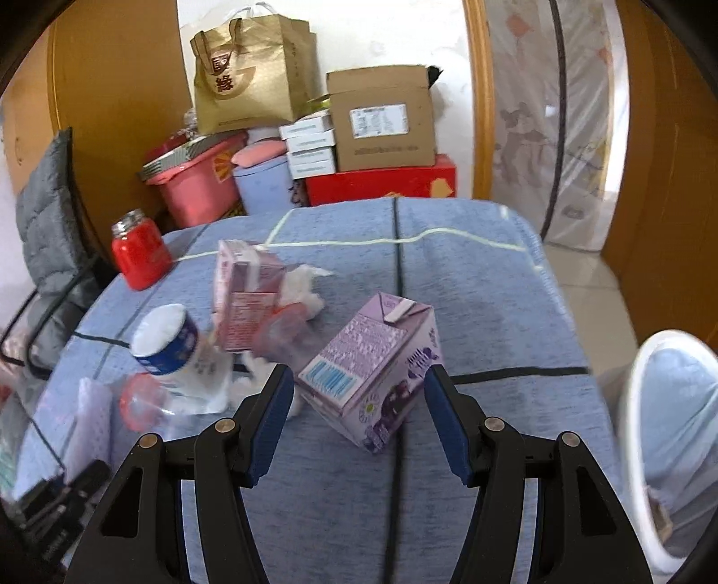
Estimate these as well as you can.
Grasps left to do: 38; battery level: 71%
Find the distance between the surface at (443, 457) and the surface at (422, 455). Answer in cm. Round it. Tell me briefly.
roughly 1 cm
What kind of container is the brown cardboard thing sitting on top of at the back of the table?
Box
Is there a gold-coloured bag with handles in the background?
Yes, a gold bag with handles is at the back.
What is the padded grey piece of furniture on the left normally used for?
It is normally used for sitting on.
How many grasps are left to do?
38 grasps
